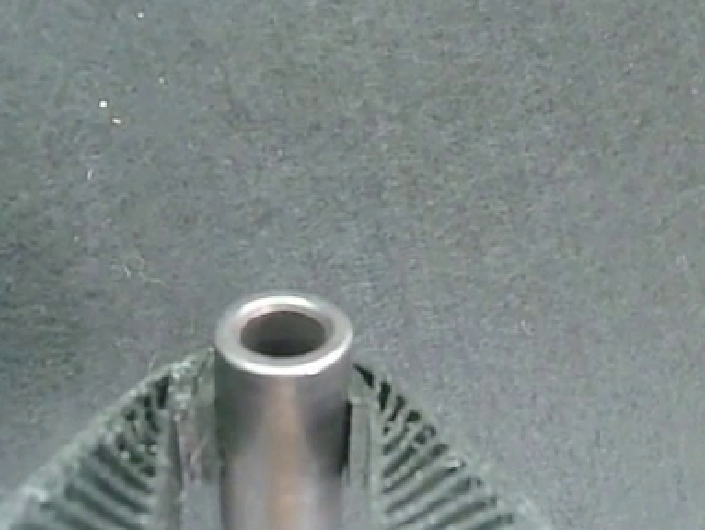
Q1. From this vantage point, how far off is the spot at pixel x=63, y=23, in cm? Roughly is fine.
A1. I'd say 17 centimetres.

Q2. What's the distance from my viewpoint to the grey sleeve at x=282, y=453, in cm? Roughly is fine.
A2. Looks like 12 centimetres.

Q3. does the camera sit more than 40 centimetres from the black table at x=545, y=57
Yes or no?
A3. No

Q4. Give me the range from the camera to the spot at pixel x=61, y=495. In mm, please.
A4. The depth is 94 millimetres.

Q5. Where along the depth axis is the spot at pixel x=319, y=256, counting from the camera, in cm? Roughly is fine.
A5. Close to 19 centimetres.

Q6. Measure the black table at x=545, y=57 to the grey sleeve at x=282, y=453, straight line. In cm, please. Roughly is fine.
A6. ~14 centimetres

